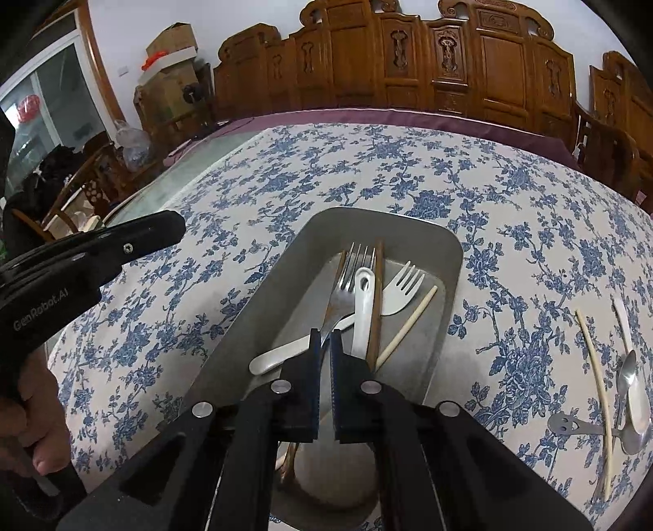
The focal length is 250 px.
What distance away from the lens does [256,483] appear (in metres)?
0.040

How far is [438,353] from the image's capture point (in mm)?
164

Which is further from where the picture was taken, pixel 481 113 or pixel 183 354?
pixel 481 113

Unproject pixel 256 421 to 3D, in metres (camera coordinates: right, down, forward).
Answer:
(-0.020, 0.041, 0.061)

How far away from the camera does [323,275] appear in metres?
0.230

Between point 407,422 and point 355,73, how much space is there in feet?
4.295

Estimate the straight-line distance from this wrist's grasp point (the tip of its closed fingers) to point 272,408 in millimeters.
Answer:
64

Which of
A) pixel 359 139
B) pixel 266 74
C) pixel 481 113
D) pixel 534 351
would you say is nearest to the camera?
pixel 534 351

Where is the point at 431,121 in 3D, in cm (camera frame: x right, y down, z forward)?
(39.2, -56.6, 74.0)

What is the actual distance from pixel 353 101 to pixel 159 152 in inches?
50.23

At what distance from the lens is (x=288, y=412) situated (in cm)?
6.9

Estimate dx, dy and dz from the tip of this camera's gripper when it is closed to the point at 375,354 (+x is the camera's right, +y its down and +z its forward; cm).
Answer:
(3.4, 1.9, 4.0)

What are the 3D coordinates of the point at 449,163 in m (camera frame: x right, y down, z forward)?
(0.192, -0.173, 0.327)

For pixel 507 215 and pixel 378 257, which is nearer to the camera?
pixel 378 257

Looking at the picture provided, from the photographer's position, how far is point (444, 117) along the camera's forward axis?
0.766 metres

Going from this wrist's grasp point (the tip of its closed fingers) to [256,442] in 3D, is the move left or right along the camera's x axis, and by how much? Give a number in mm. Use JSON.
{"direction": "left", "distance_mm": 19}

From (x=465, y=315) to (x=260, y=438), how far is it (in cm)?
18.0

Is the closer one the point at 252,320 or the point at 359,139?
the point at 252,320

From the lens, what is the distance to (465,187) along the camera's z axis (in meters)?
0.283

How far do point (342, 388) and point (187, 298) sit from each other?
23.4 centimetres

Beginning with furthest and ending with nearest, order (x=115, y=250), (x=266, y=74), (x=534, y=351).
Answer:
(x=266, y=74)
(x=534, y=351)
(x=115, y=250)

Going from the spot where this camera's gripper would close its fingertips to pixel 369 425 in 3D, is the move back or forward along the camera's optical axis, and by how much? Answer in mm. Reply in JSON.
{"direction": "back", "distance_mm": 65}

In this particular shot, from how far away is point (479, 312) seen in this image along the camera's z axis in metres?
0.176

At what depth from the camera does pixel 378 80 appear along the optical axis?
0.877 metres

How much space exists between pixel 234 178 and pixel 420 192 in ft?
1.077

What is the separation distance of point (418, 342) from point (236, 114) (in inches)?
70.19

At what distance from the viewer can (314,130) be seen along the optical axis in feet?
1.640
